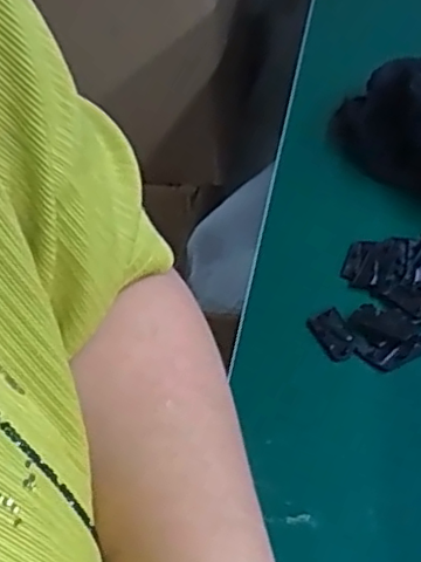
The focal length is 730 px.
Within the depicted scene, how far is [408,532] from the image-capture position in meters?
0.279

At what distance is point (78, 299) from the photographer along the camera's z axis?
244mm

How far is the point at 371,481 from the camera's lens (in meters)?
0.296

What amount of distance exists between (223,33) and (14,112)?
0.877 m

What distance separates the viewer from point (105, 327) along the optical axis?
10.53 inches

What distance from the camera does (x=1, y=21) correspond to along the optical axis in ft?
0.640

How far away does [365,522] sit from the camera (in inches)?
11.20

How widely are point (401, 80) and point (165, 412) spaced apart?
327 mm

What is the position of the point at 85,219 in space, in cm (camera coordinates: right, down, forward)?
(-3.9, -1.8, 23.9)

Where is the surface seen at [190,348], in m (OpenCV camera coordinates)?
(-0.007, 0.026, 0.276)

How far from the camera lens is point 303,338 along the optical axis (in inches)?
14.58

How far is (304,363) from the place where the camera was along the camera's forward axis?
1.177ft

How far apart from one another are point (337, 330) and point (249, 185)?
0.643 m

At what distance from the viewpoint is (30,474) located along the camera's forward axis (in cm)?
17.9

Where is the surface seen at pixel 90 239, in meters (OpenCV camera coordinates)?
(-0.038, -0.012, 0.243)

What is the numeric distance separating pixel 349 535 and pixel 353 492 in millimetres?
19
